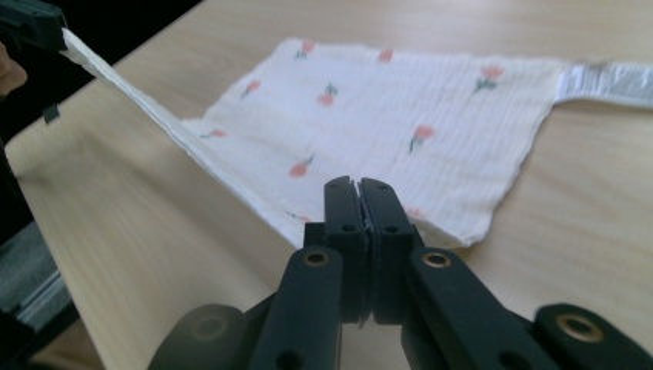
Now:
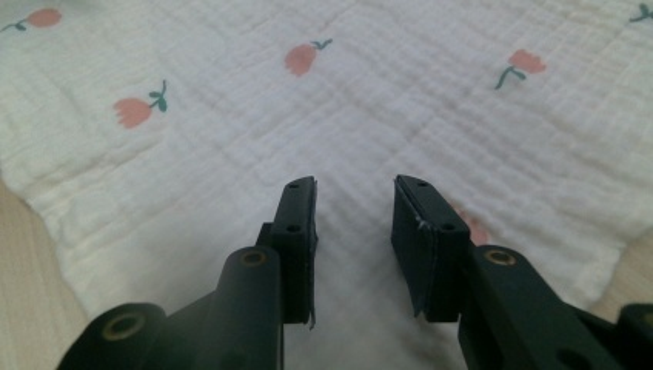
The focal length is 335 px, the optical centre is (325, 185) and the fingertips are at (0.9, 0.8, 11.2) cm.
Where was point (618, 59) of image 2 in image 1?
[473, 115]
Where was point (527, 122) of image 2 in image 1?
[431, 164]
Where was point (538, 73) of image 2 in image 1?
[431, 135]
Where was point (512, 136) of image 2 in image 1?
[425, 174]
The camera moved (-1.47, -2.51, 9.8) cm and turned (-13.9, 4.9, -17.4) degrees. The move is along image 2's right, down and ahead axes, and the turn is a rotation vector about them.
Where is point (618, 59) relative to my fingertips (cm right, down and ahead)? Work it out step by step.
Match in image 1: (473, 115)
Lens distortion: small
Without the rotation = (473, 115) rotated by (13.9, -4.9, 17.4) degrees = (475, 76)
Shift in x = 475 - 618 = -143 px
Pixels from centre = 475 - 325 = 150 px
Depth = (focal length * move right - pixels from centre * move ahead) / shift = (335 * (-1.47) - 150 * 9.8) / (-143) = (-492.45 - 1470) / (-143) = -1962.45 / (-143) = 13.7 cm
Right of the camera = (x - centre x) * depth / focal length = (618 - 325) * 13.7 / 335 = 12.0 cm
Down from the camera = (y - centre y) * depth / focal length = (59 - 185) * 13.7 / 335 = -5.2 cm
Offset = (right, down, depth) - fingertips = (12.0, -5.2, 13.7) - (0.9, 0.8, 11.2) = (11.1, -6.0, 2.5) cm
If I closed now, would that point be between the fingertips? no
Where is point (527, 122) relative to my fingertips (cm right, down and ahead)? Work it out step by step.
Match in image 1: (431, 164)
Lens distortion: small
Without the rotation = (431, 164) rotated by (13.9, -4.9, 17.4) degrees = (417, 112)
Shift in x = 417 - 527 = -110 px
Pixels from centre = 417 - 325 = 92 px
Depth = (focal length * move right - pixels from centre * move ahead) / shift = (335 * (-1.47) - 92 * 9.8) / (-110) = (-492.45 - 901.6) / (-110) = -1394.05 / (-110) = 12.7 cm
Right of the camera = (x - centre x) * depth / focal length = (527 - 325) * 12.7 / 335 = 7.7 cm
Down from the camera = (y - centre y) * depth / focal length = (122 - 185) * 12.7 / 335 = -2.4 cm
Offset = (right, down, depth) - fingertips = (7.7, -2.4, 12.7) - (0.9, 0.8, 11.2) = (6.8, -3.2, 1.5) cm
If I closed now, would that point be between the fingertips? no
